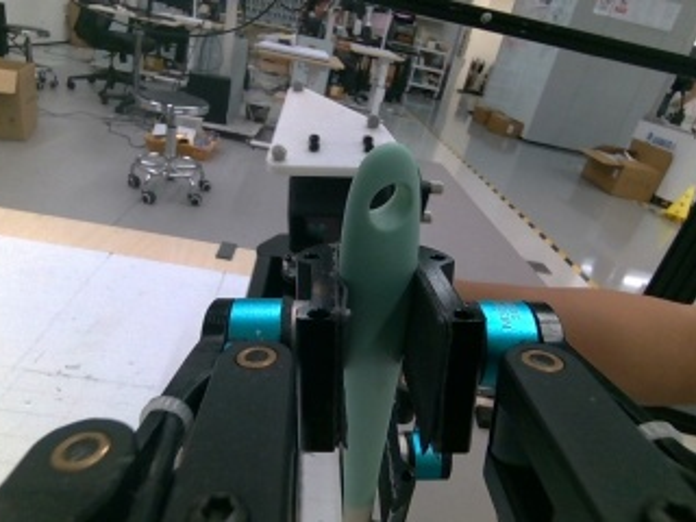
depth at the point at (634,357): 0.32 metres
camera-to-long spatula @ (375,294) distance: 0.10 metres
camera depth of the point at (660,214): 4.10 metres
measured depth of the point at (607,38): 0.97 metres
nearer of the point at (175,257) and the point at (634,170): the point at (175,257)
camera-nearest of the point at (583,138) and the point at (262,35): the point at (262,35)
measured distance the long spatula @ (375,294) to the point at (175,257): 0.50 metres
